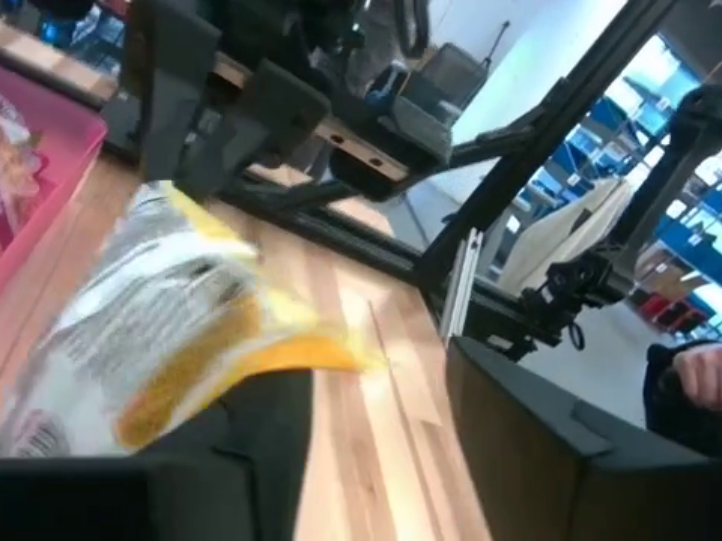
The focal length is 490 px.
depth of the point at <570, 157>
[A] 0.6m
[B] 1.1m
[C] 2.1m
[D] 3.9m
D
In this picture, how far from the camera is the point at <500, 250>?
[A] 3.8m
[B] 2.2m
B
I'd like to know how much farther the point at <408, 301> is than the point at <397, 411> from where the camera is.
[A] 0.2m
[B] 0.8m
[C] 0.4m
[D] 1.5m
A
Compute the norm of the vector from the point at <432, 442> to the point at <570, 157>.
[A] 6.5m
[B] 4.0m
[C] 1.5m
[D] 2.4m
B
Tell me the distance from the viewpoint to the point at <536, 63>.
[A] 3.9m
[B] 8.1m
A
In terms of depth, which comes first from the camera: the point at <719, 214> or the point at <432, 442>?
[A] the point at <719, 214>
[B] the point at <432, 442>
B
